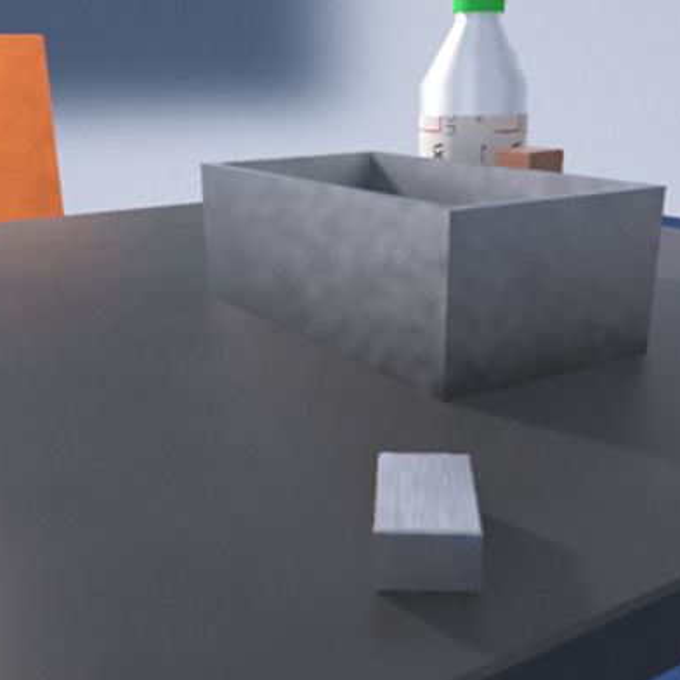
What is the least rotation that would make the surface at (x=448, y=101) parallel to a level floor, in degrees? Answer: 90
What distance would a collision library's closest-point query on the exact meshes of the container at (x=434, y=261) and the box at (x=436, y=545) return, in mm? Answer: 95
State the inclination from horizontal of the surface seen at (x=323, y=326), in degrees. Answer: 90
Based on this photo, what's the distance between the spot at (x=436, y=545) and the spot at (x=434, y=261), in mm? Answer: 158
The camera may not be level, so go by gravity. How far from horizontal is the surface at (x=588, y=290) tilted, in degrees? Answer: 90
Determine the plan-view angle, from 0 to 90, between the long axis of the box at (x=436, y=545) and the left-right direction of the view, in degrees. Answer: 86
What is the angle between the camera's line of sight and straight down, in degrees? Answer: 74
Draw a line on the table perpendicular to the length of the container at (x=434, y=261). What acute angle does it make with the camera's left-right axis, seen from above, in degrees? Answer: 32
